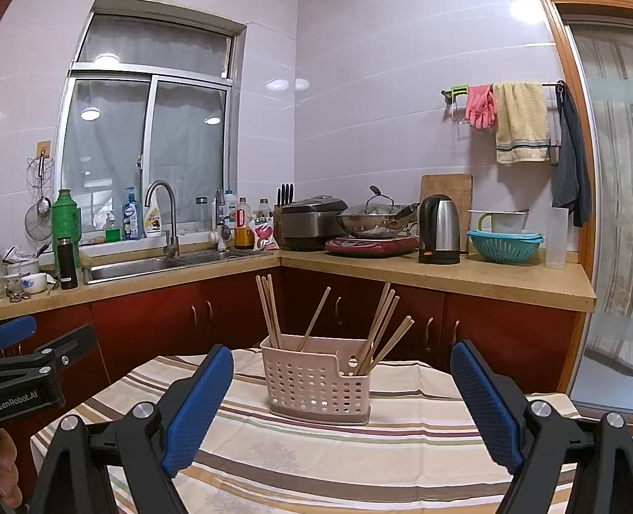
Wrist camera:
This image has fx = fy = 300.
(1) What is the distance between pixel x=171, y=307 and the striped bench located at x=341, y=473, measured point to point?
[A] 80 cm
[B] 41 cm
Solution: [A] 80 cm
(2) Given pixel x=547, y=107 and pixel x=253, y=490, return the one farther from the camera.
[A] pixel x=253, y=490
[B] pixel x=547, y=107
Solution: [B] pixel x=547, y=107
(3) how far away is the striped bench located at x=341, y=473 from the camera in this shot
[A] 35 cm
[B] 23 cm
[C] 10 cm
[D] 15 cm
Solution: [A] 35 cm
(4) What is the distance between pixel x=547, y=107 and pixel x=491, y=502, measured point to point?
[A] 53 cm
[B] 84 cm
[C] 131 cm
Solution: [C] 131 cm
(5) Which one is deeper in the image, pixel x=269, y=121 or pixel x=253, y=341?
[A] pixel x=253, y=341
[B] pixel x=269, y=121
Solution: [B] pixel x=269, y=121
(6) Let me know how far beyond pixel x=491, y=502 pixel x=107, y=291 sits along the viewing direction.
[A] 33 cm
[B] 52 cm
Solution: [B] 52 cm
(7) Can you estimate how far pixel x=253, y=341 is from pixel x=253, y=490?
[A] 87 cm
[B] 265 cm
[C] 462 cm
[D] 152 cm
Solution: [A] 87 cm
